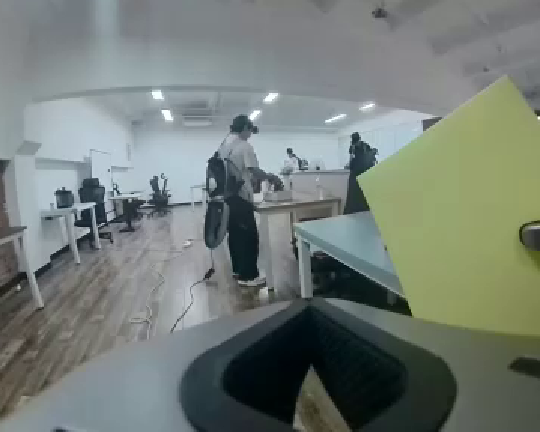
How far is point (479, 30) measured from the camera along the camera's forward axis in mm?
2117

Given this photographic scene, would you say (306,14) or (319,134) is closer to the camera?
(306,14)

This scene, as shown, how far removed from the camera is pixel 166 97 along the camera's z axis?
4.775 meters

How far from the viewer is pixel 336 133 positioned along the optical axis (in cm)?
522.7

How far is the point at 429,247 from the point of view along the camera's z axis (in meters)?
0.210

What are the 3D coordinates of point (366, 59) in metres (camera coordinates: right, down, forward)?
(1.554, -2.608, 3.004)

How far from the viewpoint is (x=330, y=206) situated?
6.946 feet

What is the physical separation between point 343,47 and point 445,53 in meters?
2.495

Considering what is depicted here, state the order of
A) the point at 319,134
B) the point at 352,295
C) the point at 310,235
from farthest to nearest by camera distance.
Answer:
the point at 319,134, the point at 352,295, the point at 310,235

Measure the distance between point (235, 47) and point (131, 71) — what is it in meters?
1.328

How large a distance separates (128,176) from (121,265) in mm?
3753

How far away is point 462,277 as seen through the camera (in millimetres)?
179

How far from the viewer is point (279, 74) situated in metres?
2.730

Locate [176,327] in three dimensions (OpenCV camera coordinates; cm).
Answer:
(-70.1, 83.1, 162.0)

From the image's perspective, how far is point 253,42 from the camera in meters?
2.520

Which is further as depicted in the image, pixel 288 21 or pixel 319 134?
pixel 319 134

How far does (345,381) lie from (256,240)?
206.6cm

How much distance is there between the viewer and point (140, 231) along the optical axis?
174.49 inches

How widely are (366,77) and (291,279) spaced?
10.986ft

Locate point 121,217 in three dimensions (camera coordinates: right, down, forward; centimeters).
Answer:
(-358.8, 11.7, 515.3)

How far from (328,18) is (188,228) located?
4.539 metres

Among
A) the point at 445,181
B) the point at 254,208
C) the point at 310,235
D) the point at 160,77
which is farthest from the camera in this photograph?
the point at 160,77

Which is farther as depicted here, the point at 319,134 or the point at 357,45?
the point at 319,134
